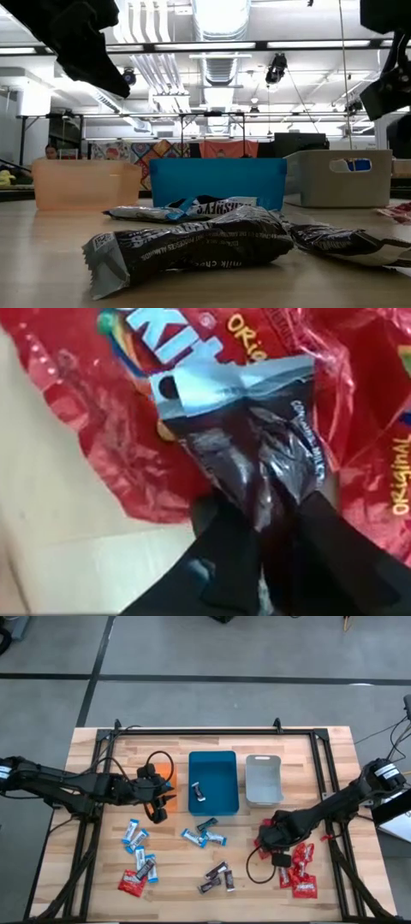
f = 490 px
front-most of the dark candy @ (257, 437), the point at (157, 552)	dark candy @ (257, 437)
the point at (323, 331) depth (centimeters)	10
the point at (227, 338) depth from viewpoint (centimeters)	10
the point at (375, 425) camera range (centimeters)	10
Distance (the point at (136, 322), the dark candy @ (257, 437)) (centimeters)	3
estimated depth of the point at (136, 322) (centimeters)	10
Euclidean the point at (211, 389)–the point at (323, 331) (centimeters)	3
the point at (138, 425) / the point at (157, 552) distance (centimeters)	4
